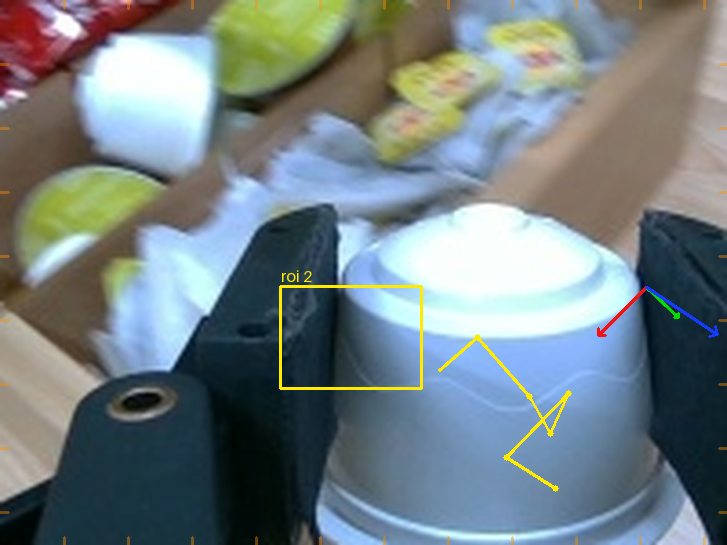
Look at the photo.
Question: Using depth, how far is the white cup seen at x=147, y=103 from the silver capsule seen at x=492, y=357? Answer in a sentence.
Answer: The segment joining the white cup seen at x=147, y=103 and the silver capsule seen at x=492, y=357 has a length of 0.181 m.

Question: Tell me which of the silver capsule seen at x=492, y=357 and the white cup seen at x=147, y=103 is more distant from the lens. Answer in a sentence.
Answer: Out of the silver capsule seen at x=492, y=357 and the white cup seen at x=147, y=103, the one further from the camera is the white cup.

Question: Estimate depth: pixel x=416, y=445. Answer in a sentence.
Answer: Looking through the camera, pixel x=416, y=445 is about 0.080 m away.

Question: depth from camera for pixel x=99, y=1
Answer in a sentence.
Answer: Pixel x=99, y=1 has a depth from the camera of 0.263 m.

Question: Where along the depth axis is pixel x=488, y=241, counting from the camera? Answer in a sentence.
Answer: The depth at pixel x=488, y=241 is 0.088 m.

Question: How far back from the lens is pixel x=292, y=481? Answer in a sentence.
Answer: The image puts pixel x=292, y=481 at a depth of 0.068 m.

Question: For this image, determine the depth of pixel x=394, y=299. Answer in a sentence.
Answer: The depth at pixel x=394, y=299 is 0.083 m.

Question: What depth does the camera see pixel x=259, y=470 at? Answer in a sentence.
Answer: In this image, the depth of pixel x=259, y=470 is roughly 0.068 m.

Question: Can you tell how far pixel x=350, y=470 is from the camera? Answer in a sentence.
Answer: Pixel x=350, y=470 lies at roughly 0.087 m from the camera.

